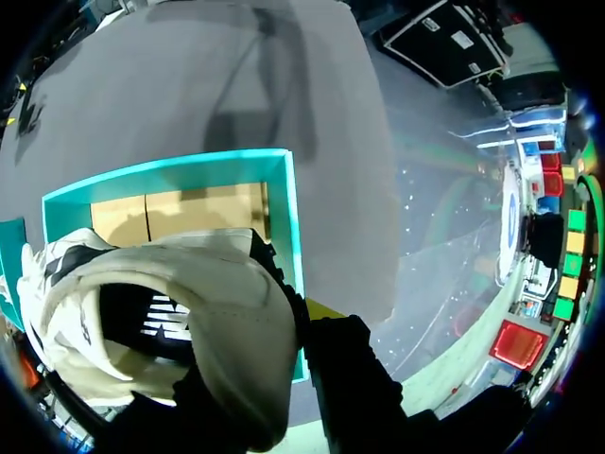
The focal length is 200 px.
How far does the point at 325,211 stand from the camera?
1.179 feet

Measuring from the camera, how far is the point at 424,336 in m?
1.54

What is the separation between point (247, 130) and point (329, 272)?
0.30 metres

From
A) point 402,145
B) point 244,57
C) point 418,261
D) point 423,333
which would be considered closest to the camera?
point 244,57

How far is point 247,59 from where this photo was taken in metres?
0.29

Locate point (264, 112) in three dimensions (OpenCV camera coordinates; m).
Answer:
(-0.056, -0.203, 0.313)

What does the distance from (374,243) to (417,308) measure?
5.060 ft

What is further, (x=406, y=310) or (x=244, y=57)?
(x=406, y=310)

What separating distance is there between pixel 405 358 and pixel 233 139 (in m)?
2.24

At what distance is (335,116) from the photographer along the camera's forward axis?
0.35m

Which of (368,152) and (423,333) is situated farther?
(423,333)

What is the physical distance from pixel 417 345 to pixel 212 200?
2.25 m

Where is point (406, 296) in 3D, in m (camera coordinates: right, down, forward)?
(0.889, 0.564, 1.366)

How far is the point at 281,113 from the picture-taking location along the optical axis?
0.32 metres

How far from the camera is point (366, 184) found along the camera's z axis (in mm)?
379

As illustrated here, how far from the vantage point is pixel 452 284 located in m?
1.59

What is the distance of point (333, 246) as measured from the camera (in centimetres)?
36.9

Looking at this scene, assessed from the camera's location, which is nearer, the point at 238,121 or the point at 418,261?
the point at 238,121

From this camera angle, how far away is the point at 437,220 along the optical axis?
1426 mm

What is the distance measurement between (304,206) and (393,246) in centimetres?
23.1

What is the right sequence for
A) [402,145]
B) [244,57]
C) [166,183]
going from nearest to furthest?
[166,183] < [244,57] < [402,145]

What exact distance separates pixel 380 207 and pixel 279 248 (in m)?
0.24

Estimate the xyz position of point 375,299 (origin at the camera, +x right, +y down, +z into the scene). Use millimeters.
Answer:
(185, 168, 414)
